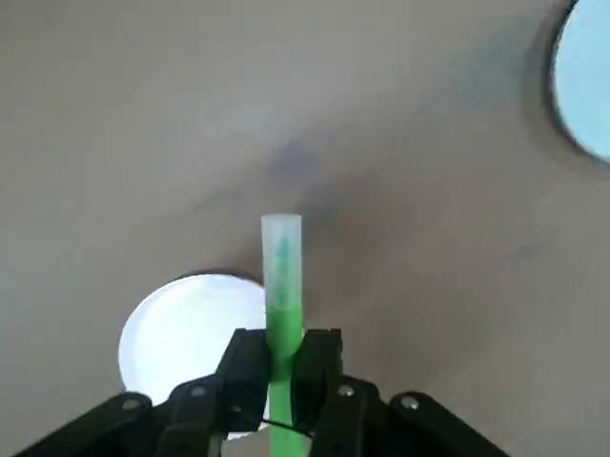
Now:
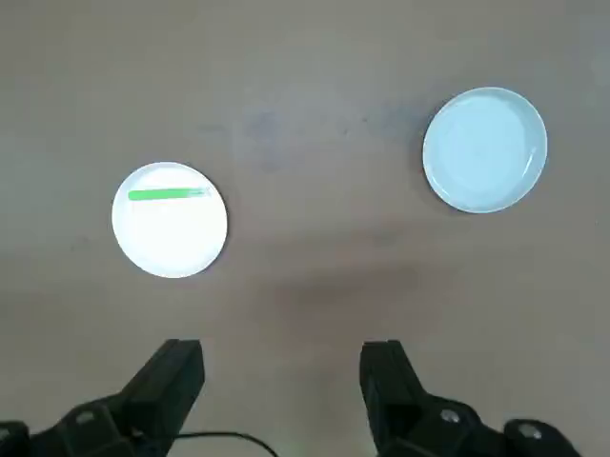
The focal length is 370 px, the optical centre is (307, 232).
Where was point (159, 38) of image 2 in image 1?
[72, 95]
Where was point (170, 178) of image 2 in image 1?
[187, 300]
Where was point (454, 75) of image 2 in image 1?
out of view
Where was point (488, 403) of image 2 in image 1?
out of view
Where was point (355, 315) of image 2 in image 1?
[524, 367]
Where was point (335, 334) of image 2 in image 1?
[506, 402]
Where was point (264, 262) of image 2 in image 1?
[373, 353]
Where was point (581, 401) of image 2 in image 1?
out of view
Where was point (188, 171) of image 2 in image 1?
[211, 280]
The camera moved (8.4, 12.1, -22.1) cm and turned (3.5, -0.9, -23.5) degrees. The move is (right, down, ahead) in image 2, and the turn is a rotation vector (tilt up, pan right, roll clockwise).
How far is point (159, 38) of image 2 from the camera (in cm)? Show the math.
In image 1: (72, 95)
Lens distortion: small
Without the rotation = (72, 95) rotated by (-3.5, 0.9, 23.5) degrees = (153, 43)
Parallax in x = 153 - 159 = -6 px, too small to triangulate
Depth: about 55.1 cm
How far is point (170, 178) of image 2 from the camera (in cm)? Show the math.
In image 1: (187, 300)
Lens distortion: small
Without the rotation = (187, 300) rotated by (-3.5, 0.9, 23.5) degrees = (170, 270)
Parallax in y = 270 - 178 = 92 px
Pixels from centre = 270 - 232 = 38 px
Depth = (focal length * move down - pixels from centre * move ahead) / parallax = (370 * 12.1 - 38 * (-22.1)) / 92 = (4477 - (-839.8)) / 92 = 5316.8 / 92 = 57.8 cm
